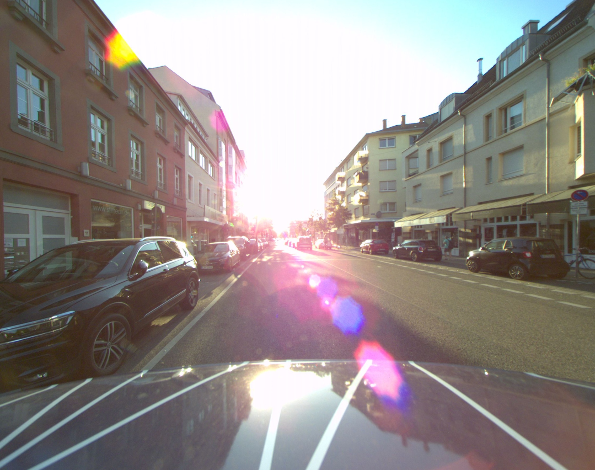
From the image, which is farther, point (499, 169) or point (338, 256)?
point (338, 256)

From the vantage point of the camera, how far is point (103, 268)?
416 centimetres

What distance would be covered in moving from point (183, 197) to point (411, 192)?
68.5 feet

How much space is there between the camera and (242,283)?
8835 millimetres

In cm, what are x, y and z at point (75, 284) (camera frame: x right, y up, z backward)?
(-384, -86, -397)

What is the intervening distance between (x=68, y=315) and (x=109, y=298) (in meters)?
0.52

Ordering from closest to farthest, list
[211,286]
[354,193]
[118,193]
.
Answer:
[211,286] → [118,193] → [354,193]

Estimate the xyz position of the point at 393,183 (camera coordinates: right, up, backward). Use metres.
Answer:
(13.54, 7.25, -34.40)

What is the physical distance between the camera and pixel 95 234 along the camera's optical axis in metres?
9.11

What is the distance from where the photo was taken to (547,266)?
28.2ft

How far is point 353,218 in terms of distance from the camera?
42.5m

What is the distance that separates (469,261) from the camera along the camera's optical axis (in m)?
11.1

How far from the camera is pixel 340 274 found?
10.3m

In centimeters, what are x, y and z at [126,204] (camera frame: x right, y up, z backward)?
(-749, 131, -1022)

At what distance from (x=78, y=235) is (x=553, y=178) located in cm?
2029

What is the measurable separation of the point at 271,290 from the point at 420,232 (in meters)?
22.4

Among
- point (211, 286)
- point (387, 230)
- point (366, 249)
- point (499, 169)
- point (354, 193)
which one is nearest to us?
point (211, 286)

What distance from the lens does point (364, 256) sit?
20465 mm

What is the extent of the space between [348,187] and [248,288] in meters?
40.0

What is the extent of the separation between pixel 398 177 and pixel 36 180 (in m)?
35.7

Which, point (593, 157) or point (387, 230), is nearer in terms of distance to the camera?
point (593, 157)

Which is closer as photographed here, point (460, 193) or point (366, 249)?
point (460, 193)

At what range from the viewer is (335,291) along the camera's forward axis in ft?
23.6
